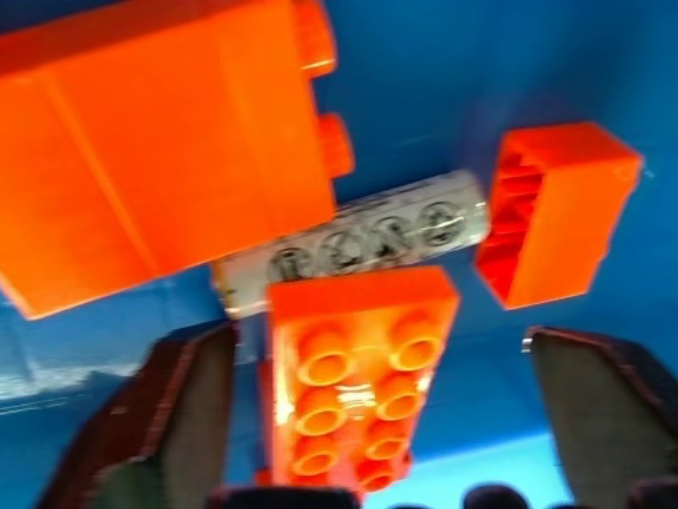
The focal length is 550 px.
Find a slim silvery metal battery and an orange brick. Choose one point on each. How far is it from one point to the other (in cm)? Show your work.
Slim silvery metal battery: at (415, 221), depth ≈ 10.2 cm
Orange brick: at (357, 339), depth ≈ 9.4 cm
Gap in the image plane ≈ 2.5 cm
Depth gap = 10.2 − 9.4 = 0.8 cm
Distance = √(gap in the image plane² + depth gap²) = √(2.5² + 0.8²) = 2.6 cm
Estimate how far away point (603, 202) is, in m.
0.10
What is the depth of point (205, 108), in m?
0.07
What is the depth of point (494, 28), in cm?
8.9
